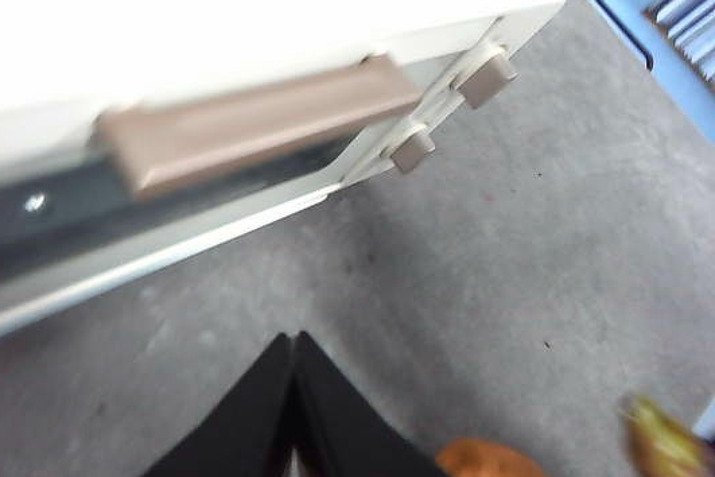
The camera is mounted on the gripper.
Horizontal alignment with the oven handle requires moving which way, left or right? left
